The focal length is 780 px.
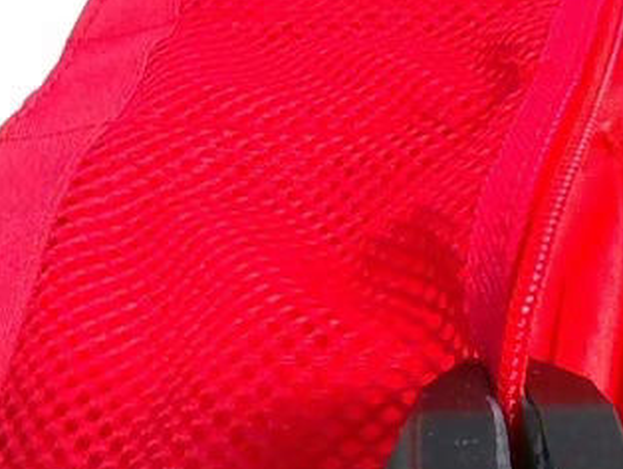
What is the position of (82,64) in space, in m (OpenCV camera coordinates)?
(-0.047, -0.035, 0.176)

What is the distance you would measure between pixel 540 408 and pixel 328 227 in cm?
6.1

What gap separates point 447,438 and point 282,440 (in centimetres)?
4.0

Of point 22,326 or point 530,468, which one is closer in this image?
point 530,468

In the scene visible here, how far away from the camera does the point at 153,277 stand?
129 mm

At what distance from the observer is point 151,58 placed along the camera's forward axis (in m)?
0.166

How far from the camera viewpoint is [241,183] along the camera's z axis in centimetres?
13.7

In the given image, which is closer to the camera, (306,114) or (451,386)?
(451,386)

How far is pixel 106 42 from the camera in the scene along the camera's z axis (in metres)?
0.178

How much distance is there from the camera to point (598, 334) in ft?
0.346

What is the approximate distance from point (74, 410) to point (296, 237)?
4.2 cm

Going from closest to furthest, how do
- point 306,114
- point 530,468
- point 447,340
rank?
point 530,468 < point 447,340 < point 306,114

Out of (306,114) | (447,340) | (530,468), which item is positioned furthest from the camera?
(306,114)

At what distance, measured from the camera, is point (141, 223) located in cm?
13.6

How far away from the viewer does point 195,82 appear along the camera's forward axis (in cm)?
15.4

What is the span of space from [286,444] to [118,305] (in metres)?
0.040

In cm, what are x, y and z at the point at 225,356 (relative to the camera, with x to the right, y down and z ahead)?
(-1.2, 1.8, 11.4)

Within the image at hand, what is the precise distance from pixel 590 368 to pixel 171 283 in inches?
2.59

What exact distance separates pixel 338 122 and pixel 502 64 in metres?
0.031

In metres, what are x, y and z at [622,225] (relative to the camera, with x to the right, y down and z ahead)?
(0.049, -0.002, 0.118)

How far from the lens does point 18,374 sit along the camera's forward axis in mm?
125

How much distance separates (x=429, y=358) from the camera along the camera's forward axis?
10.2 centimetres
